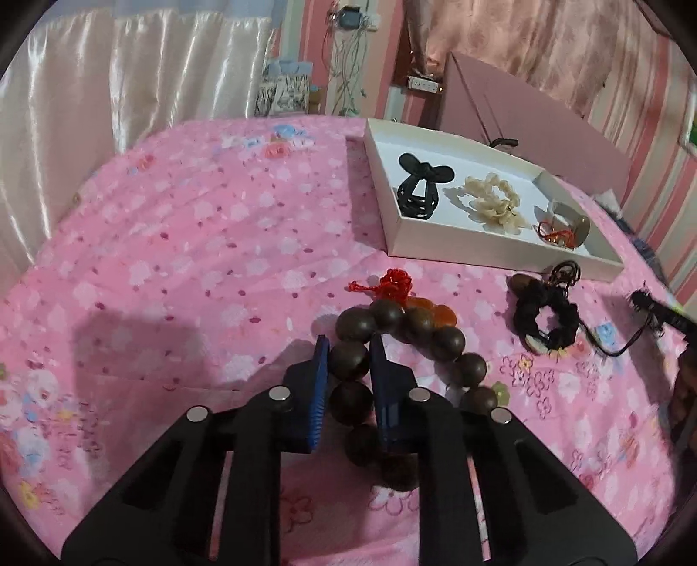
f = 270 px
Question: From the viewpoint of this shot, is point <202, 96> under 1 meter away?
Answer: yes

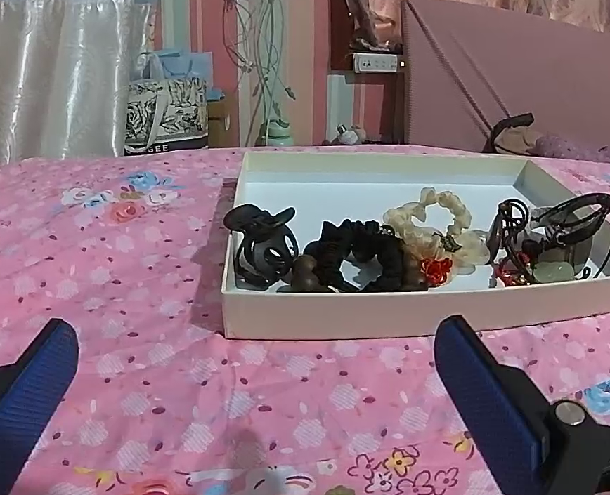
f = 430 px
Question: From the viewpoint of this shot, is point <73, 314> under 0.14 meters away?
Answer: no

